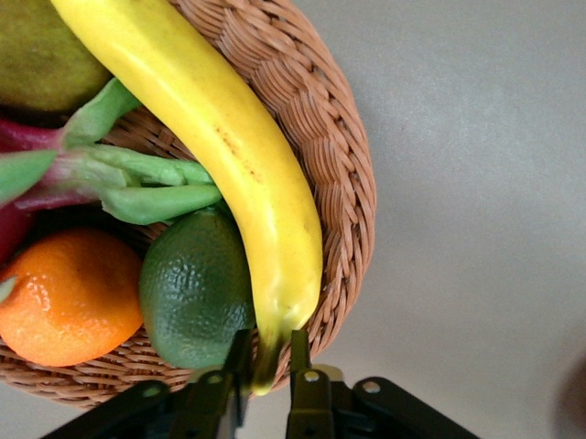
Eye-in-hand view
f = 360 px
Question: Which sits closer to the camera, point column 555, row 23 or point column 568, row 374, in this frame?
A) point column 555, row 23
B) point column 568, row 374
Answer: A

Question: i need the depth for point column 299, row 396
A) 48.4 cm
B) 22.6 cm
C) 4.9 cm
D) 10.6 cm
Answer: D

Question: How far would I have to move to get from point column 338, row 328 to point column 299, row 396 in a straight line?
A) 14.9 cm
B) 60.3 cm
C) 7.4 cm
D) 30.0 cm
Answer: C

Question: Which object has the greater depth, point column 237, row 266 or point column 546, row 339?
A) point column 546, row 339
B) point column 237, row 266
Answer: A

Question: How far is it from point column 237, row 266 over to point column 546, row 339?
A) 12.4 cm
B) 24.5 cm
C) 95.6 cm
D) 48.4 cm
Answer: B

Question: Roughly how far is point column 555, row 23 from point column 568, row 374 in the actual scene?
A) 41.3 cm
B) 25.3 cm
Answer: B

